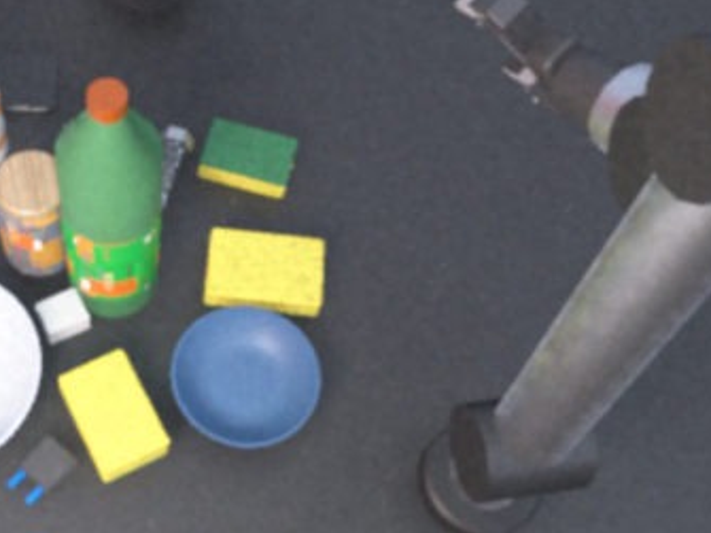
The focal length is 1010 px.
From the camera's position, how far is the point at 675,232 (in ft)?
1.898

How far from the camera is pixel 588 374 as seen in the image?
70.2 cm

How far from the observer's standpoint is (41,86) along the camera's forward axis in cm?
107.0

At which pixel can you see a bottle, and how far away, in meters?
(111, 202), 0.778 meters

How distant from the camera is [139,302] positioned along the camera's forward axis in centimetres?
97.1

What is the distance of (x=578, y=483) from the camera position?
850 mm

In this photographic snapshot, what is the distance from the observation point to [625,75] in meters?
0.696

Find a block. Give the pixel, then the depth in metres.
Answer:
[62,315], 0.940 metres

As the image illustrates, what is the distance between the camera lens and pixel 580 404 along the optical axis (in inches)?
28.84
